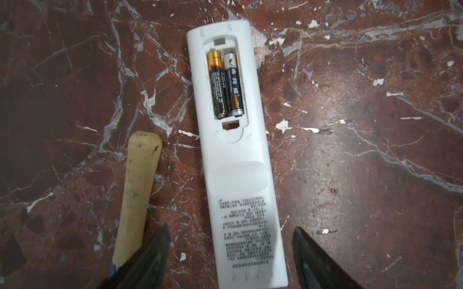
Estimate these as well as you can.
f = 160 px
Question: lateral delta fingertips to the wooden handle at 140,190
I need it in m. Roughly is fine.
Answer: left by 0.06 metres

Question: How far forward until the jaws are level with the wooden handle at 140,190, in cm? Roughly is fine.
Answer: 3 centimetres

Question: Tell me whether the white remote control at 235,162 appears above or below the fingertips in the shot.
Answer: above

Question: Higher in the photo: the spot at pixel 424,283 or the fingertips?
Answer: the fingertips

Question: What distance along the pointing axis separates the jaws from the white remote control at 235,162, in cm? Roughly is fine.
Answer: 3 centimetres

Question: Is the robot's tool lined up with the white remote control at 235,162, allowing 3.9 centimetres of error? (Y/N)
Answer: Y

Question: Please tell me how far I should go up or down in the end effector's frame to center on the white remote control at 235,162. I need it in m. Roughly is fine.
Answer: up by 0.03 metres

